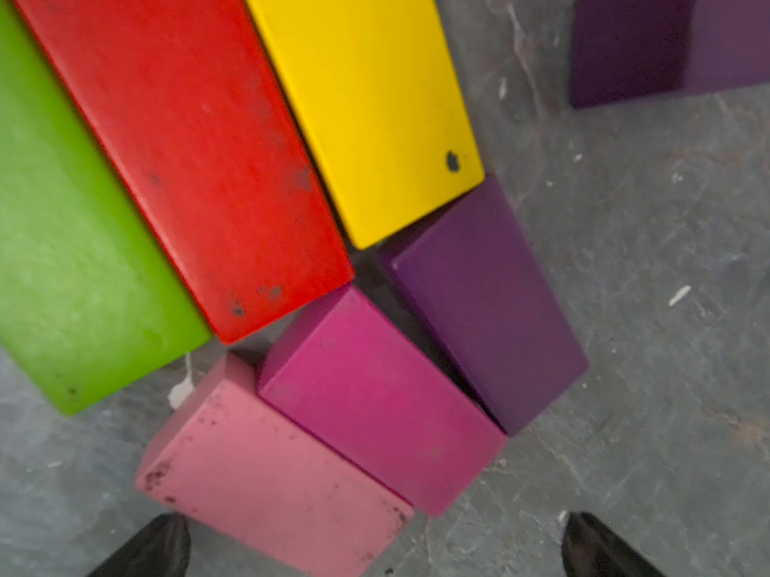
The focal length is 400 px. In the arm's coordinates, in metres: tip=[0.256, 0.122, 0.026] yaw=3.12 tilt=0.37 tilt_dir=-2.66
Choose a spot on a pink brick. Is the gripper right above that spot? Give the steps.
Pink brick: pixel (275, 493)
Where the gripper would land: (373, 519)
Gap right in the picture: about -0.023 m
Gap up in the picture: about 0.014 m
Picture right, in the arm's axes = (cos(yaw), sin(yaw)) = (cos(3.12), sin(3.12)) = (-1.000, 0.022)
Picture up, in the arm's axes = (-sin(yaw), cos(yaw)) = (-0.022, -1.000)
Move = gap right * picture right + gap up * picture up = -0.023 * (-1.000, 0.022) + 0.014 * (-0.022, -1.000) = (0.023, -0.015) m
Target = tip + move = (0.256, 0.122) + (0.023, -0.015) = (0.279, 0.107) m
Length of the move = sqrt(0.023^2 + (-0.015)^2) = 0.027 m
Lined up (within 0.02 m)? 0.027 >= 0.02, so no
